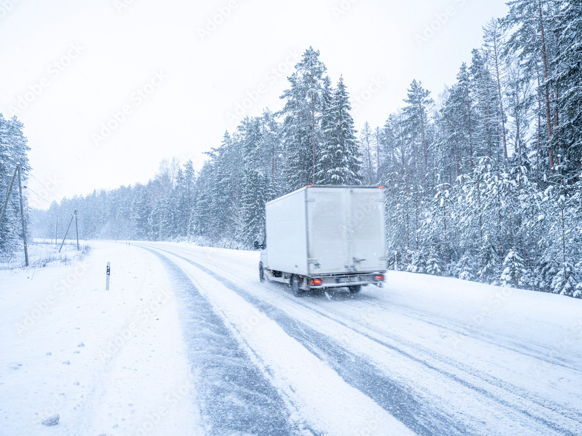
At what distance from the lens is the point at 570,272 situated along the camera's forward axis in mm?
11069

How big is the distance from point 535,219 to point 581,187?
2022 millimetres

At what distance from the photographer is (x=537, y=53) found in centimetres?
1434

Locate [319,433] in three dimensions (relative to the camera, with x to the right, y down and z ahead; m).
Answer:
(0.27, 2.03, 2.98)

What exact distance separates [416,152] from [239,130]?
22.3 m

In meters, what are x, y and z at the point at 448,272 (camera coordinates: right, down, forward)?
(9.80, 3.37, 19.36)

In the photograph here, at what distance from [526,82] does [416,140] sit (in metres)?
15.5

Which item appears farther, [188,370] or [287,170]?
[287,170]

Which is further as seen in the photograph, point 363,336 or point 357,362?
point 363,336

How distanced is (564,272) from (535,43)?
10.1 metres

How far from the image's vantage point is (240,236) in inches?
1480

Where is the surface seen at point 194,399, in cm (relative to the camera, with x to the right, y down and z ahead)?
(-112, 212, 374)

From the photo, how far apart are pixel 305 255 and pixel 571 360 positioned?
237 inches

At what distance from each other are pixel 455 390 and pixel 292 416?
1.99 m

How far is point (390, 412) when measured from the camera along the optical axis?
3.30 metres

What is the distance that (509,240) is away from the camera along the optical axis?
13.9 metres

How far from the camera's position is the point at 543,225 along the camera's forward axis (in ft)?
37.7

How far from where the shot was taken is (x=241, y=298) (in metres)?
10.0

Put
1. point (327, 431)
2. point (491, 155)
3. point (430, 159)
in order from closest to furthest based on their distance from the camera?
point (327, 431) → point (491, 155) → point (430, 159)

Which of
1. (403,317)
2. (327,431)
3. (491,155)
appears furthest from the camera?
(491,155)

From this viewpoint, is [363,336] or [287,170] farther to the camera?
[287,170]

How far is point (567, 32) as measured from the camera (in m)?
11.0

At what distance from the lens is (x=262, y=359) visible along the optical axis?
4.95m
